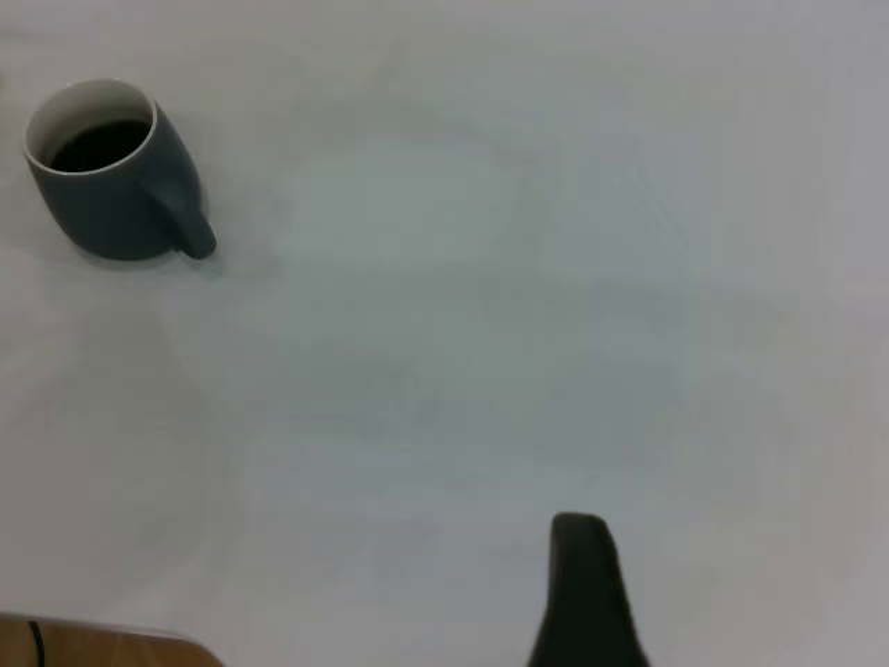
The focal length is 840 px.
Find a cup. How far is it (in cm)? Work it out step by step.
Location: (106, 195)
Edges: (51, 215), (185, 148)
Size in pixels = √((185 - 51)² + (215 - 148)²) = 150 px
Real size ≈ 9.7 cm
Distance = focal length × real size / size in pixels = 840 × 9.7 / 150 = 54.3 cm
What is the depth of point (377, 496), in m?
0.50
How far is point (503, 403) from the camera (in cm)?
53.5
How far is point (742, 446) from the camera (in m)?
0.53
